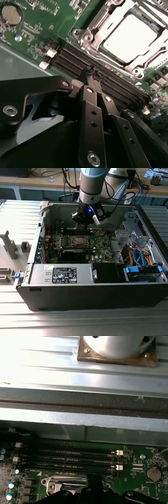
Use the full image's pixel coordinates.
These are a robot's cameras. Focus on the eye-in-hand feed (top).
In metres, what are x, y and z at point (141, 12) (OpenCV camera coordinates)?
(0.054, -0.067, 0.158)

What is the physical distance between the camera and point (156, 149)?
0.095 m

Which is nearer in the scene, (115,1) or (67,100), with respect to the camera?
(67,100)

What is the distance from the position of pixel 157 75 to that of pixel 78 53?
10.0cm

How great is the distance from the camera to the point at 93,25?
16.6 cm

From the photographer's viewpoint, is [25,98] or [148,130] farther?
[148,130]

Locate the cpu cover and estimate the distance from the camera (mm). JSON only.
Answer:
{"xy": [104, 20], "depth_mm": 161}

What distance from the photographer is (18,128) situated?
0.232 feet

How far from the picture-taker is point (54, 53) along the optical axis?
0.178 m

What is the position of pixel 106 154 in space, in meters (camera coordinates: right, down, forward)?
(0.011, 0.033, 0.077)

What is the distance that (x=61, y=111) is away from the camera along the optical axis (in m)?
0.111

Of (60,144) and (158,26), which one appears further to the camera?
(158,26)

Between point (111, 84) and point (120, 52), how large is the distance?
0.052 meters

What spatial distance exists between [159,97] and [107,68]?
3.32 inches

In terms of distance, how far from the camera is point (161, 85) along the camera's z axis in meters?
0.214

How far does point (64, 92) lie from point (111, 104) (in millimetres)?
38

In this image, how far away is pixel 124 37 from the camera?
16.9 cm

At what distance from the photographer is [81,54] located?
19.4cm
